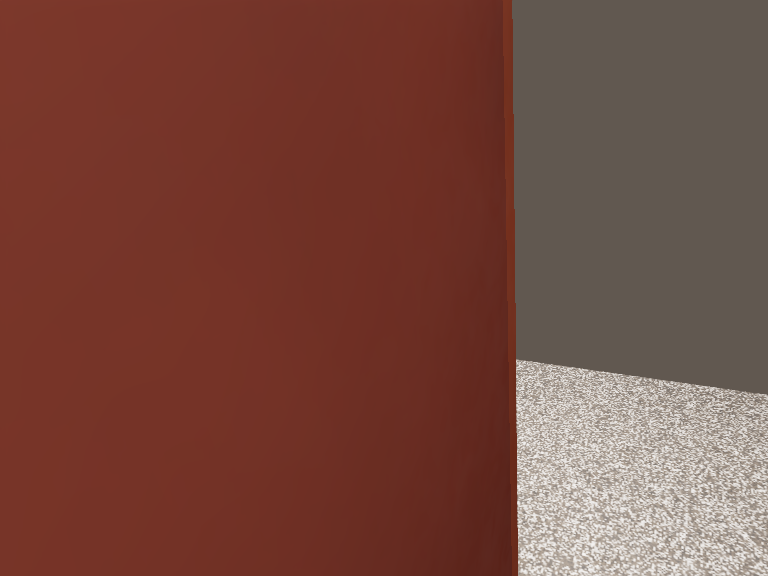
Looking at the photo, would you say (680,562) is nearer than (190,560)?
No

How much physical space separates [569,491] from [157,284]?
142.8 centimetres

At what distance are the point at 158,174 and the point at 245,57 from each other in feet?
0.184

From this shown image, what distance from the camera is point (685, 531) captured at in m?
1.267

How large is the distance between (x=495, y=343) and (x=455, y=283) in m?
0.136

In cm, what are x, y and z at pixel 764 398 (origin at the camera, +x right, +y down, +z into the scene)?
(108.6, 31.6, 166.6)

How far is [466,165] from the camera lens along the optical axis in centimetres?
41.0

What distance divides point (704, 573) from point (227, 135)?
1.349 meters

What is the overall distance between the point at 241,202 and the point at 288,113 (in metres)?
0.043

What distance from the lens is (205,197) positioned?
0.605 feet

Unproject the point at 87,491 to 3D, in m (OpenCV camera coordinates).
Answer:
(-0.079, 0.054, 0.155)

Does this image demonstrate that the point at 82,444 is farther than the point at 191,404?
No

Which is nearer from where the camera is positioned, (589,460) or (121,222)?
(121,222)

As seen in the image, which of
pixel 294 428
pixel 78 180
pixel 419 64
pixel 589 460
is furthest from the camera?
pixel 589 460

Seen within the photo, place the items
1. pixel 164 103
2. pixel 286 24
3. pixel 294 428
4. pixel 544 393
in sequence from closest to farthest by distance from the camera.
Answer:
pixel 164 103 → pixel 286 24 → pixel 294 428 → pixel 544 393

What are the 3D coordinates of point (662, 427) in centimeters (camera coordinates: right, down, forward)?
(76.0, 38.1, 159.3)

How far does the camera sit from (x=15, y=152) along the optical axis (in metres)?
0.130

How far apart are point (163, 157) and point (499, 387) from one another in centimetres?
44.3

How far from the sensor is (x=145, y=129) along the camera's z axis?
6.36 inches

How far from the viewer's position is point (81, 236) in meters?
0.147

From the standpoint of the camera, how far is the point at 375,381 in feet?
1.010

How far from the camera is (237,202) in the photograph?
0.198 meters

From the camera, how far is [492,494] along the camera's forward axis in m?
0.566
